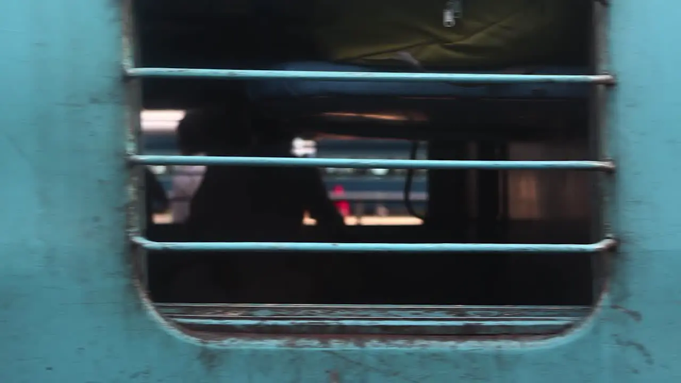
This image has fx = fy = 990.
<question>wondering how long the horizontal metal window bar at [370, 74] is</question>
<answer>close to 0.67 m</answer>
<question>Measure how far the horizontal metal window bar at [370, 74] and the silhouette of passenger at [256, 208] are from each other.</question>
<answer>0.85 m or so.</answer>
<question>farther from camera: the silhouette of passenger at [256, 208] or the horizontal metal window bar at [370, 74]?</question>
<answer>The silhouette of passenger lies farther out.</answer>
